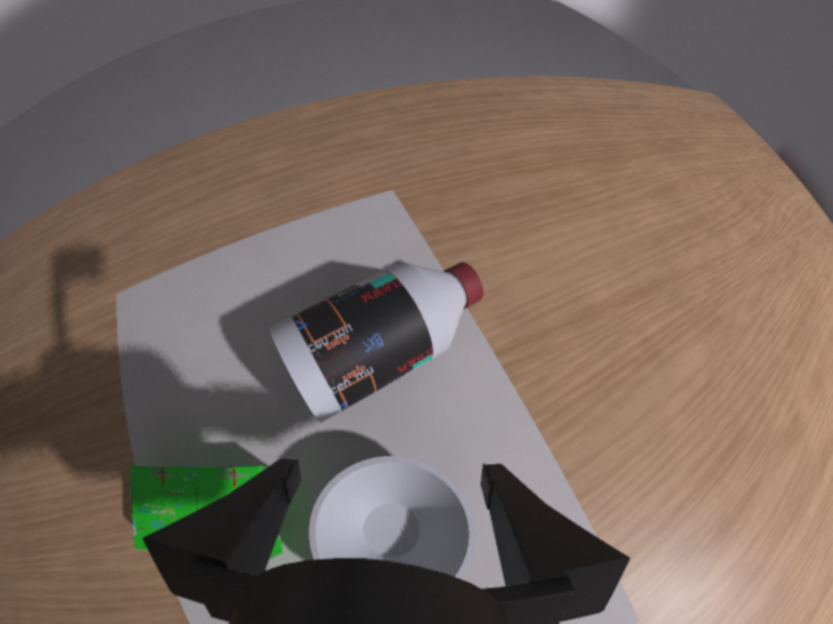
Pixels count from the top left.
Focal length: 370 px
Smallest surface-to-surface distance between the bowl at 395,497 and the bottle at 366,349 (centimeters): 3.1cm
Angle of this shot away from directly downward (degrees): 29 degrees
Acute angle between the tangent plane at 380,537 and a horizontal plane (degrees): 0 degrees
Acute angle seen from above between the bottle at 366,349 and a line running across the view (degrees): 33 degrees
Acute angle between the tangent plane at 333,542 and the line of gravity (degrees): 37 degrees
